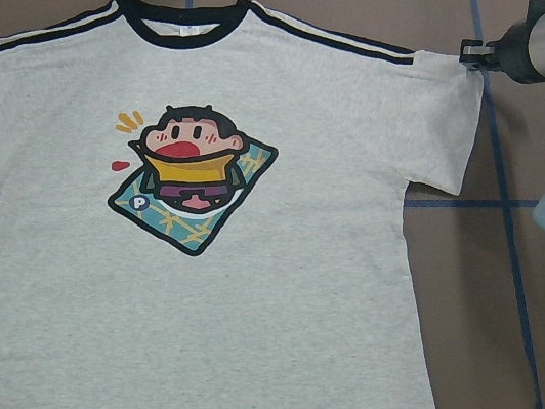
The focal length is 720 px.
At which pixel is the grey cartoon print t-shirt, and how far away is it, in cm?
(192, 309), 84.5 cm
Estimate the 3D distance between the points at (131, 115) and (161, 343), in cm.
31.3
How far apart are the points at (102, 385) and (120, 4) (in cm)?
53.2
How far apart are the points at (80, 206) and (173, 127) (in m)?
0.162
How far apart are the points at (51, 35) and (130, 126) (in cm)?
18.2
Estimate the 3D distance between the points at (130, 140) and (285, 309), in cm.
30.0
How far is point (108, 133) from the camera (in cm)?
93.0
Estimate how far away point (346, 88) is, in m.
0.962
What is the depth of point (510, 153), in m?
0.930
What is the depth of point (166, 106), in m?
0.941
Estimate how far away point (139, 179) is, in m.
0.905
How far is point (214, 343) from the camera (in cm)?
83.0
